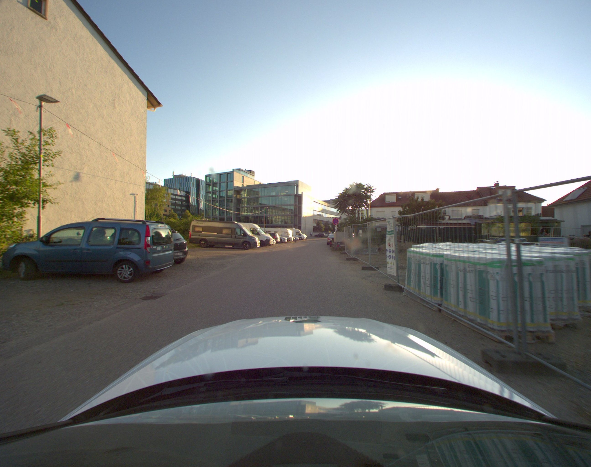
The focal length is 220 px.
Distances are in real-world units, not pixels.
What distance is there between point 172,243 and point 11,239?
22.6 ft

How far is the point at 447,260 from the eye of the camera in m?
4.01

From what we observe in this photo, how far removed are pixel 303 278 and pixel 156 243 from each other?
482 centimetres

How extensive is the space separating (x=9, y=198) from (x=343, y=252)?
1594 cm

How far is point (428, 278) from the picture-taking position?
15.0ft

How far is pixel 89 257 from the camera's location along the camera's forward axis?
6336mm

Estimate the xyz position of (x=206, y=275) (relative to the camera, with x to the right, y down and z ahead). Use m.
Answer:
(-3.43, 1.55, 8.12)

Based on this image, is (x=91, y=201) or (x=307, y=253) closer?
(x=91, y=201)

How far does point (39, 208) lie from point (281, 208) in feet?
232

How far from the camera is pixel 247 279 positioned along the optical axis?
288 inches

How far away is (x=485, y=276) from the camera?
323 cm

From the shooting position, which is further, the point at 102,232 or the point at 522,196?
the point at 522,196

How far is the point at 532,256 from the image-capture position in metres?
3.58

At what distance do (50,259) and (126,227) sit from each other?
2.18 meters

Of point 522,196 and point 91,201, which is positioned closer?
point 91,201

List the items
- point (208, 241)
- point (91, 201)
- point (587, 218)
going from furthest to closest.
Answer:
point (587, 218)
point (208, 241)
point (91, 201)

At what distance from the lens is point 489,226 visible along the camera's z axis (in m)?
16.8

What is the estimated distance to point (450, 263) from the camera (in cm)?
393

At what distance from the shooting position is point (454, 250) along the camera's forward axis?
4433 mm

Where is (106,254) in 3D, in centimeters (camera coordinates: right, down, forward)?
(-557, 64, 638)

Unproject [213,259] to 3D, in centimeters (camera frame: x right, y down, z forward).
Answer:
(-481, 148, 1232)

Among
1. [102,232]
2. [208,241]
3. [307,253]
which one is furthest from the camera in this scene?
[208,241]

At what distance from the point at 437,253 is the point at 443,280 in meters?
0.56
